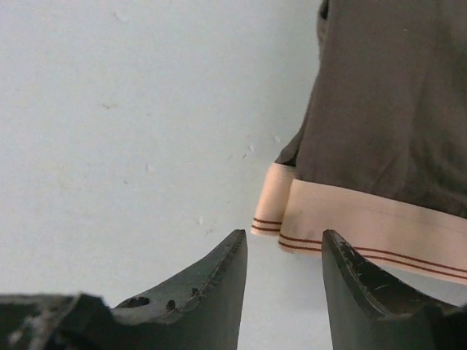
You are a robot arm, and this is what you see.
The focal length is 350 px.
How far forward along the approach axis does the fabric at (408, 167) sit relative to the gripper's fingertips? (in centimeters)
For the fingertips to be even with the fabric at (408, 167), the arm must advance 4.6 centimeters.
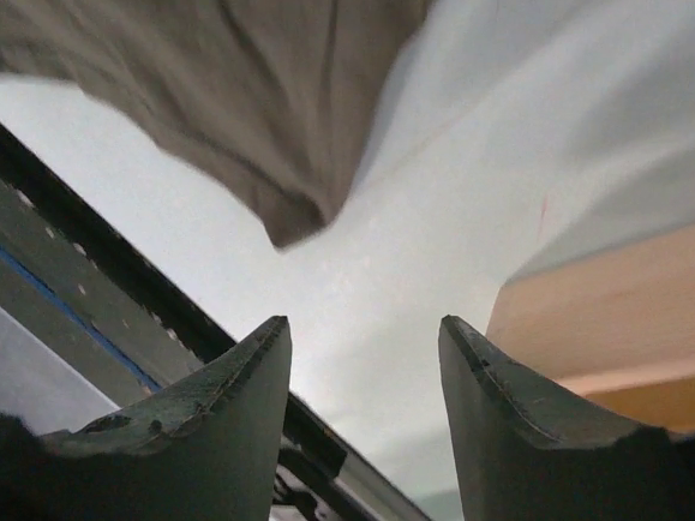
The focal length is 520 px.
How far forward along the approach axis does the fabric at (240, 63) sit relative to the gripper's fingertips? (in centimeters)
For the fingertips to be even with the fabric at (240, 63), the arm must advance 7.2 centimeters.
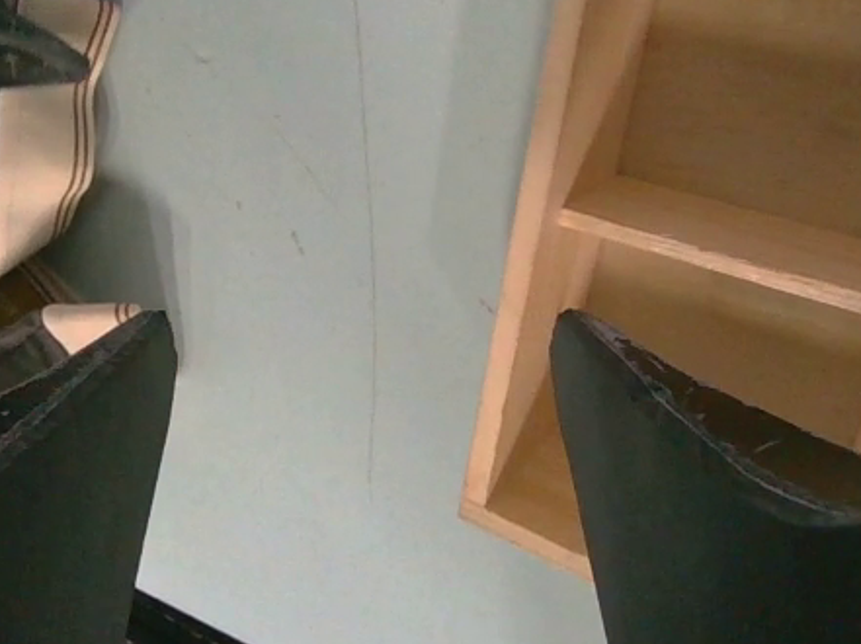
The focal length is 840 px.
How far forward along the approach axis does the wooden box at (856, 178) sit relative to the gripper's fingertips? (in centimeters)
For the fingertips to be even with the wooden box at (856, 178), the arm must advance 4.6 centimeters.
